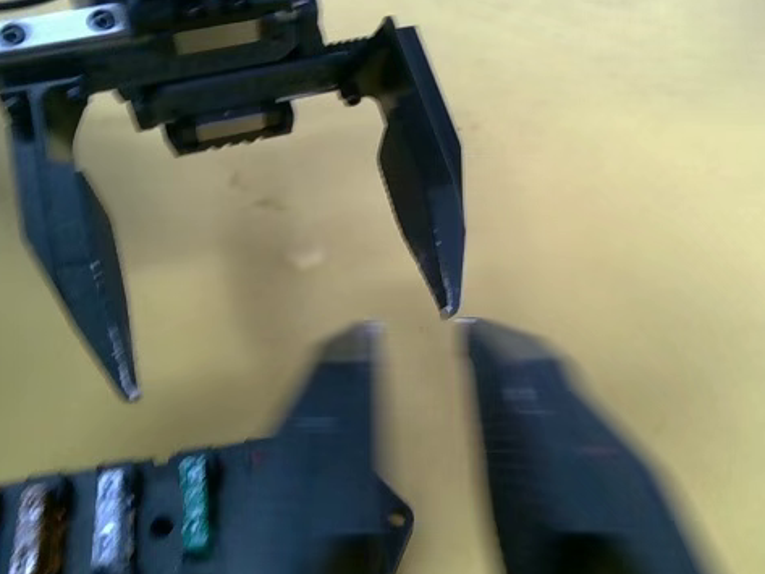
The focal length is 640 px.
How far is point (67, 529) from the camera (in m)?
0.125
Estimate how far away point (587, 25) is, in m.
0.367
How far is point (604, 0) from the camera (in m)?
0.391
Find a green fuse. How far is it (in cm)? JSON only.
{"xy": [196, 534], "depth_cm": 11.9}
